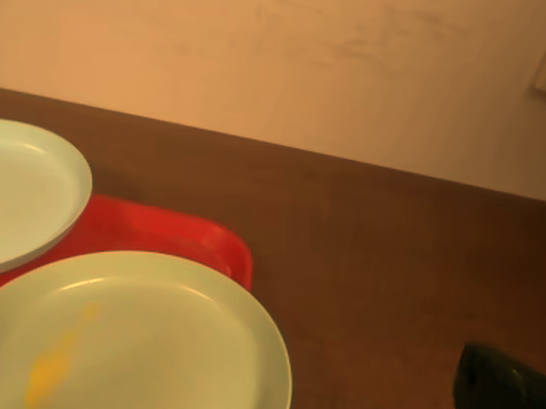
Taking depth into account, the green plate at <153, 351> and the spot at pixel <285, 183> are twenty-nine centimetres apart.
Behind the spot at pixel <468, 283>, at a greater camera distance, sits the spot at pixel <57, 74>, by eleven centimetres.
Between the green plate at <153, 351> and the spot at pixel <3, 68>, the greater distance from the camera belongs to the spot at pixel <3, 68>.
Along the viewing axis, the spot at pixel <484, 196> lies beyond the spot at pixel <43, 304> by thirty-six centimetres.
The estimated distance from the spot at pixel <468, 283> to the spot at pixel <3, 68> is fifty-eight centimetres.
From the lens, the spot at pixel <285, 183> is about fifty-four centimetres away.
